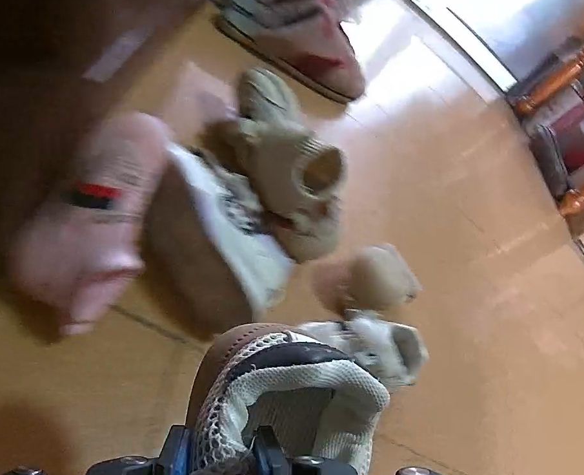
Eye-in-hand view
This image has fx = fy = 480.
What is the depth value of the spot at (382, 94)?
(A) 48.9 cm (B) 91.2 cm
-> B
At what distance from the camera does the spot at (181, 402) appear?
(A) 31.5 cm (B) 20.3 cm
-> A
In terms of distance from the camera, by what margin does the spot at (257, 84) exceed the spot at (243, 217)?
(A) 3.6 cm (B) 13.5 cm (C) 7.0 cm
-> B
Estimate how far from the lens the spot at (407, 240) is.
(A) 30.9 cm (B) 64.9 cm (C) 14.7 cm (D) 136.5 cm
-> B
